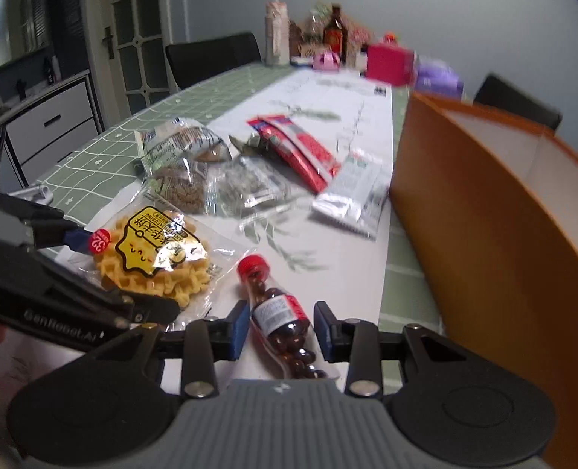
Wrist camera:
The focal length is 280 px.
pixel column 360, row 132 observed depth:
40 centimetres
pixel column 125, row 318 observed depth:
12 centimetres
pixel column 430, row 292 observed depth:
19 centimetres
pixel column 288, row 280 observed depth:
20 centimetres
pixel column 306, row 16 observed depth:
87 centimetres
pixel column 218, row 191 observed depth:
27 centimetres
